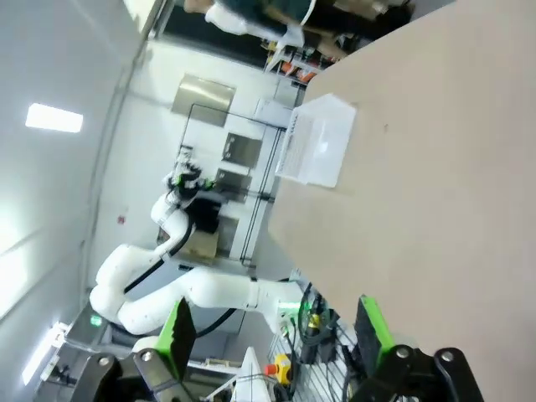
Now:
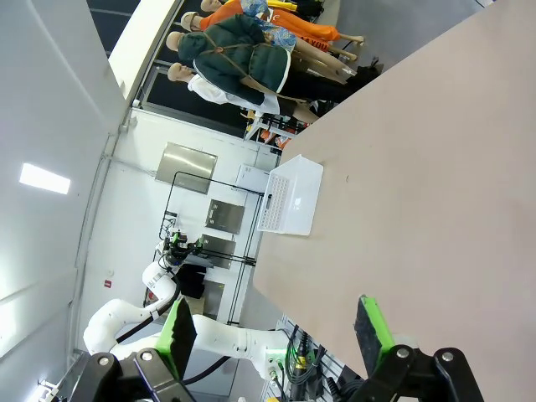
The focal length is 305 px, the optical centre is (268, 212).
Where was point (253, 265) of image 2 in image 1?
[269, 200]
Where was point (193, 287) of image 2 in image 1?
[206, 223]
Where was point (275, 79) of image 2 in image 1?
[300, 10]
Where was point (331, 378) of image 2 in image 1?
[345, 347]
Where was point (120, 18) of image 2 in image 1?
out of view
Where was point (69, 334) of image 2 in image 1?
[82, 273]
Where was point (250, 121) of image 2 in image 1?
[271, 52]
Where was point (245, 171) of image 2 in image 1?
[264, 104]
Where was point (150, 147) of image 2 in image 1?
[165, 80]
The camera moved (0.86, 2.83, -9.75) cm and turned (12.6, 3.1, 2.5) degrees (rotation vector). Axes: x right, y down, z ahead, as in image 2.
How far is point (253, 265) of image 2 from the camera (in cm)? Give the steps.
Match in image 1: (269, 200)
Lens distortion: small
With the camera's turn undone = (269, 200) rotated by (-12.6, -3.1, -2.5) degrees = (253, 268)
Shift in y = 268 - 265 = 3 px, too small to triangulate
Estimated depth ≈ 427.7 cm
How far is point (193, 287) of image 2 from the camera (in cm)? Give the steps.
Match in image 1: (206, 223)
Lens distortion: small
With the camera's turn undone = (206, 223) rotated by (-12.6, -3.1, -2.5) degrees = (188, 296)
Shift in y = 296 - 287 = 9 px, too small to triangulate
Estimated depth ≈ 395.8 cm
